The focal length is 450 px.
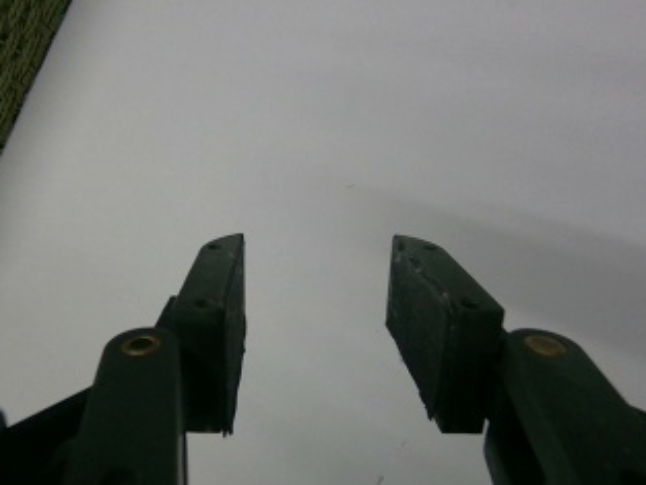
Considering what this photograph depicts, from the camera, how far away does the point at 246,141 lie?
0.238 metres

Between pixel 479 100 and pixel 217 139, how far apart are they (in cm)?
13.4

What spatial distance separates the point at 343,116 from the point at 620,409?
0.180 metres

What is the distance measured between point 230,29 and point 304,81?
0.068 m

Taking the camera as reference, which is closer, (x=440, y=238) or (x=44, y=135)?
(x=440, y=238)

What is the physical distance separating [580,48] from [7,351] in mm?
360

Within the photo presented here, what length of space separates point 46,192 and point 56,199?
0.56 inches

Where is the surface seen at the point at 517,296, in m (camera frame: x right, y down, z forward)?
(0.071, 0.020, 0.174)

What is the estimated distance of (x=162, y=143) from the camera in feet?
0.864

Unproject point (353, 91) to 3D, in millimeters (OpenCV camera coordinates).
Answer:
(14, -73, 218)

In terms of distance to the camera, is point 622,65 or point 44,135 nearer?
point 622,65

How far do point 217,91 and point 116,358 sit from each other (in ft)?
0.714

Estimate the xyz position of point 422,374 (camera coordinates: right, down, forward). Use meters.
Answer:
(0.018, 0.024, 0.084)

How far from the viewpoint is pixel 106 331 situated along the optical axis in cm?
25.0

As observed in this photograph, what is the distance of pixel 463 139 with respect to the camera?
193 mm

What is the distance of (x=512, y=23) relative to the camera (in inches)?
7.70

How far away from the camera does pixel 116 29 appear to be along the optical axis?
11.97 inches

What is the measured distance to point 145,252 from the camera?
25.0cm

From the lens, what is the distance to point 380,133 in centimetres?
20.9

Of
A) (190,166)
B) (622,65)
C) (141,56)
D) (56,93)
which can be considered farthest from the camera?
(56,93)

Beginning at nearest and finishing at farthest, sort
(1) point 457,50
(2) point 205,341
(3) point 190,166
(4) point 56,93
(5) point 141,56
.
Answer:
(2) point 205,341
(1) point 457,50
(3) point 190,166
(5) point 141,56
(4) point 56,93

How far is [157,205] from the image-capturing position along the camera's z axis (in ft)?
0.833
